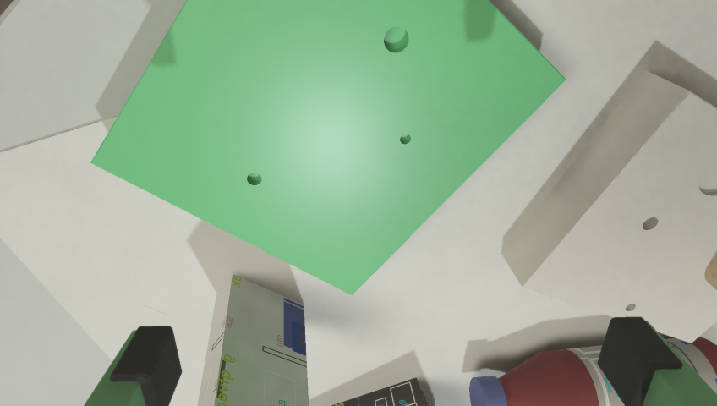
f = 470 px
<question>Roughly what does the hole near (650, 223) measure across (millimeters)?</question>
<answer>8</answer>
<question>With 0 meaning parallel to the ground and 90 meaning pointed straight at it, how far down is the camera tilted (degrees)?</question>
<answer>56</answer>
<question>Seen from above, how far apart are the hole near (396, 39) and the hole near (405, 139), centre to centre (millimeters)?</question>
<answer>40</answer>
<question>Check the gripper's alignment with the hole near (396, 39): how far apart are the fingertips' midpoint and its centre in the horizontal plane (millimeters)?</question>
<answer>49</answer>
